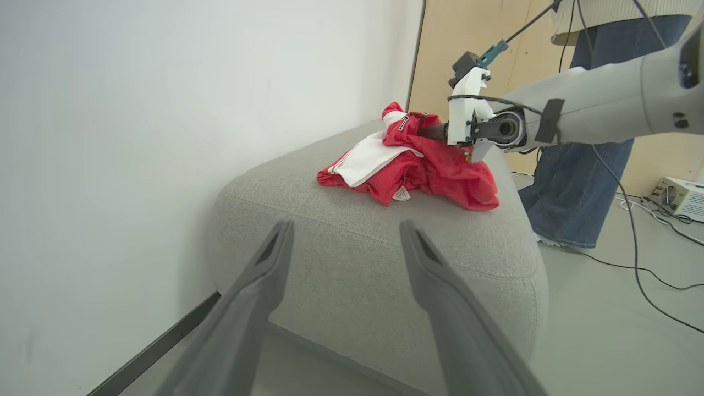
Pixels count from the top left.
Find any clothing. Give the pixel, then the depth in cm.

(418, 170), 40 cm

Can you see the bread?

no

